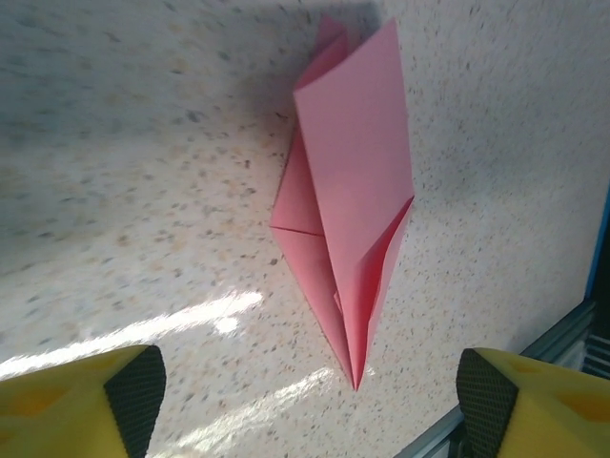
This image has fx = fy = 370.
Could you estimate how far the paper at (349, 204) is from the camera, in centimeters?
17 centimeters

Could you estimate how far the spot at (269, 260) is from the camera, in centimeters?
17 centimeters

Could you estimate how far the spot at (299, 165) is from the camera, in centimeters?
17 centimeters

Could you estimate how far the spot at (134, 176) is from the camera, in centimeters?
13 centimeters

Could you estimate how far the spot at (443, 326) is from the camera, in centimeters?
30 centimeters

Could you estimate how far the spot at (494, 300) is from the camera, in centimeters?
35 centimeters

